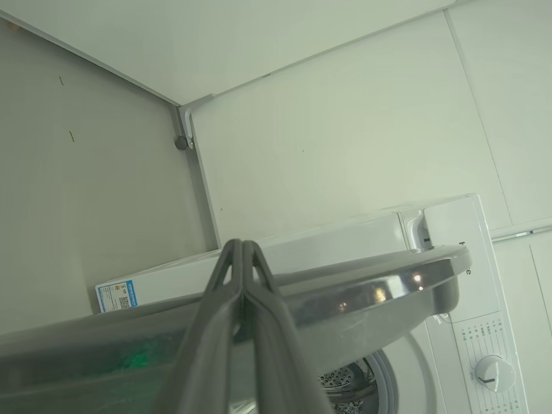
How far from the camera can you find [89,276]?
2.088ft

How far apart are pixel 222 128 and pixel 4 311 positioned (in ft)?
2.832

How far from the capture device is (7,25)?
24.71 inches

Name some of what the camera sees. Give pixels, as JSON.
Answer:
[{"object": "door", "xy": [413, 376]}, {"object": "control dial", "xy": [494, 372]}]

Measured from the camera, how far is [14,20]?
60.4cm

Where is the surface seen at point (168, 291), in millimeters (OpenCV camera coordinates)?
(-214, 170, 533)

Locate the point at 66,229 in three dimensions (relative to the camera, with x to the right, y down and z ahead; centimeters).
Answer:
(-50.3, 5.3, 62.3)

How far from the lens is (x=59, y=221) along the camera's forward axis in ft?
2.008

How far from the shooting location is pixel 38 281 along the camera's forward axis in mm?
517

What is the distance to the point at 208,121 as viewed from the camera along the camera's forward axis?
1.111 metres

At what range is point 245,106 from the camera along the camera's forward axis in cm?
106.5

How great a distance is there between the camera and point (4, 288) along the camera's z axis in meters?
0.450
